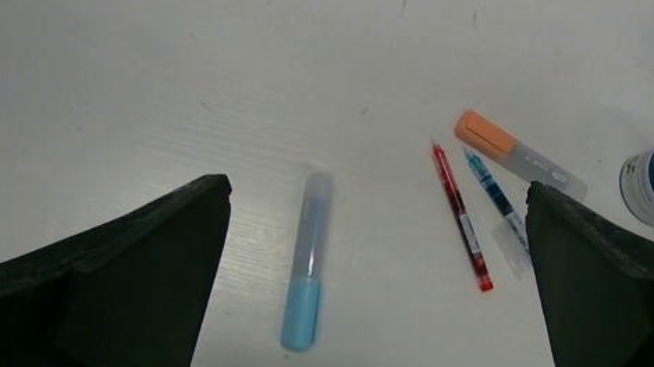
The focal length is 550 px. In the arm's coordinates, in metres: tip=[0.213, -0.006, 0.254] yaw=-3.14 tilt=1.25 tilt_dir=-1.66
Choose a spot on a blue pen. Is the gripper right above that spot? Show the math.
Blue pen: at (305, 288)
Spot straight below the gripper: (295, 272)
Error right in the image ≈ 0.007 m
Error up in the image ≈ -0.010 m
Image right, in the arm's axes = (cos(yaw), sin(yaw)) = (cos(-3.14), sin(-3.14)) = (-1.000, -0.002)
Image up, in the arm's axes = (-sin(yaw), cos(yaw)) = (0.002, -1.000)
Move = error right × image right + error up × image up = 0.007 × (-1.000, -0.002) + (-0.010) × (0.002, -1.000) = (-0.007, 0.010) m
New position = tip + move = (0.213, -0.006) + (-0.007, 0.010) = (0.206, 0.004) m
Length of the move = √((-0.007)² + 0.010²) = 0.012 m
Lined up (within 0.02 m)? 0.012 < 0.02, so yes
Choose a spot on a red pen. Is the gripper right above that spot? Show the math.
Red pen: at (441, 163)
Spot straight below the gripper: (295, 272)
Error right in the image ≈ 0.106 m
Error up in the image ≈ 0.086 m
Image right, in the arm's axes = (cos(yaw), sin(yaw)) = (cos(-3.14), sin(-3.14)) = (-1.000, -0.002)
Image up, in the arm's axes = (-sin(yaw), cos(yaw)) = (0.002, -1.000)
Move = error right × image right + error up × image up = 0.106 × (-1.000, -0.002) + 0.086 × (0.002, -1.000) = (-0.106, -0.086) m
New position = tip + move = (0.213, -0.006) + (-0.106, -0.086) = (0.107, -0.092) m
Length of the move = √((-0.106)² + (-0.086)²) = 0.136 m
Lined up (within 0.02 m)? 0.136 ≥ 0.02, so no
